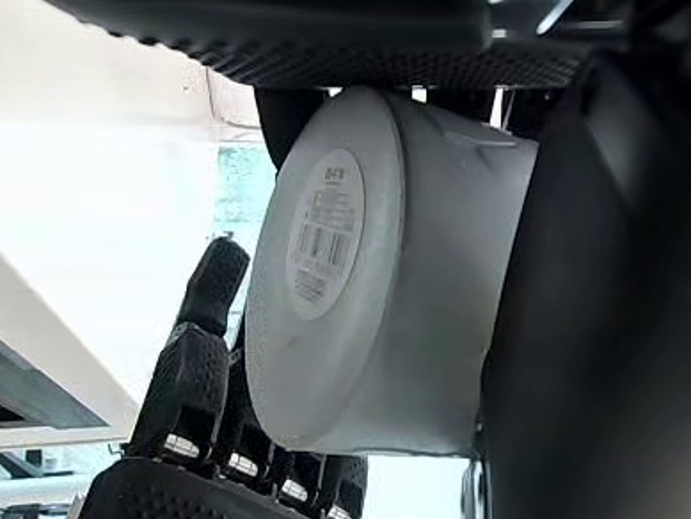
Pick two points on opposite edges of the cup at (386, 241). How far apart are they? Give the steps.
Physical size: about 5.9 cm
Edge pixels: (340, 454), (417, 103)
Size in pixels = sqrt((417 - 340)^2 + (454 - 103)^2) = 359 px
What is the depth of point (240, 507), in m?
0.137
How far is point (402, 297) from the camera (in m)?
0.077
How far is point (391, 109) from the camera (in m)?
0.086
